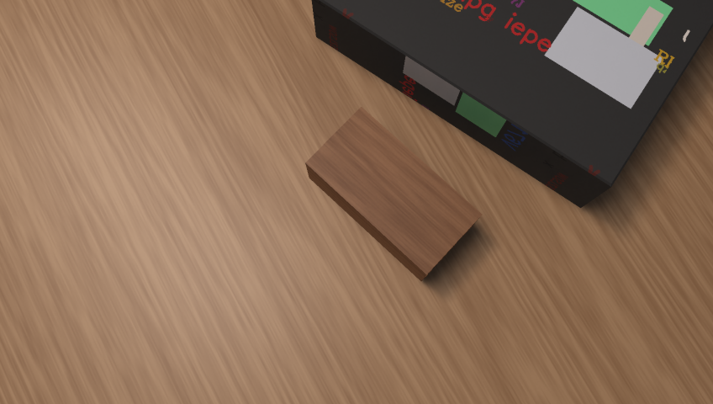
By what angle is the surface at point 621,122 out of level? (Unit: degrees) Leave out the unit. 0
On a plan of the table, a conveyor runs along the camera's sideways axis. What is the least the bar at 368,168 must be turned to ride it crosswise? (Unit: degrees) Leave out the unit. 47
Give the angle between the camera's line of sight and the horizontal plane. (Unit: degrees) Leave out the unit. 77
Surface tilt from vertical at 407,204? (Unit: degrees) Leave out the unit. 90
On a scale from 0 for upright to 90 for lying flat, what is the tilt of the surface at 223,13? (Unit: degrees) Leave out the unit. 90
